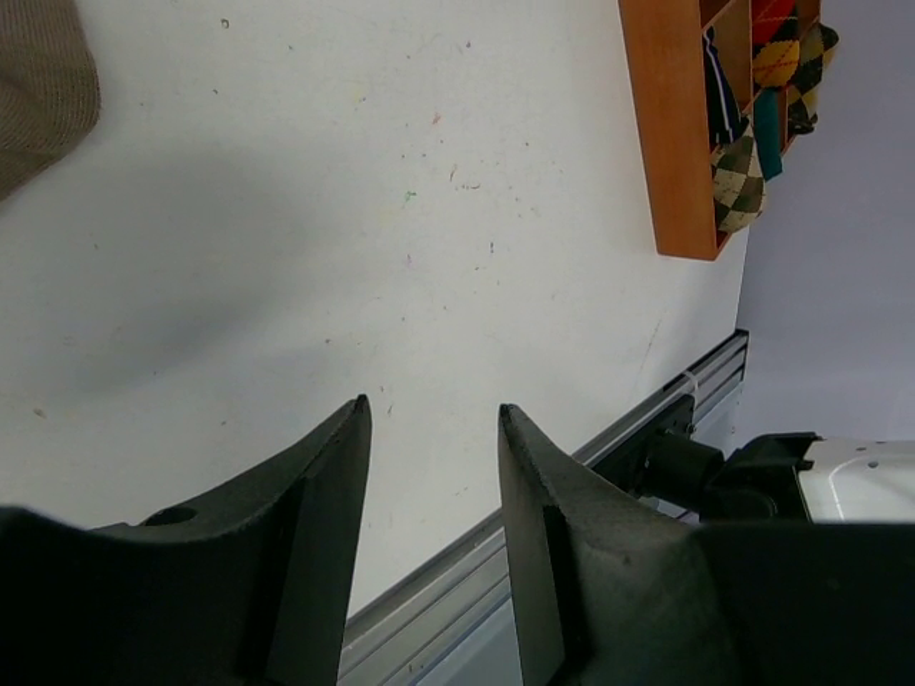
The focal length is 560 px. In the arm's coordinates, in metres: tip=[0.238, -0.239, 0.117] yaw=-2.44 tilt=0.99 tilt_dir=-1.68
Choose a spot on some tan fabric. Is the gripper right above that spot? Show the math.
Tan fabric: pixel (49, 79)
Spot straight below the gripper: (238, 341)
Gap right in the image ≈ -0.057 m
Gap up in the image ≈ 0.083 m
Image right, in the arm's axes = (cos(yaw), sin(yaw)) = (cos(-2.44), sin(-2.44)) = (-0.764, -0.645)
Image up, in the arm's axes = (-sin(yaw), cos(yaw)) = (0.645, -0.764)
Move = gap right * image right + gap up * image up = -0.057 * (-0.764, -0.645) + 0.083 * (0.645, -0.764) = (0.097, -0.027) m
Goal = tip + move = (0.238, -0.239) + (0.097, -0.027) = (0.335, -0.266) m
Distance to move = sqrt(0.097^2 + (-0.027)^2) = 0.101 m
Lined up (within 0.02 m)? 0.101 >= 0.02, so no
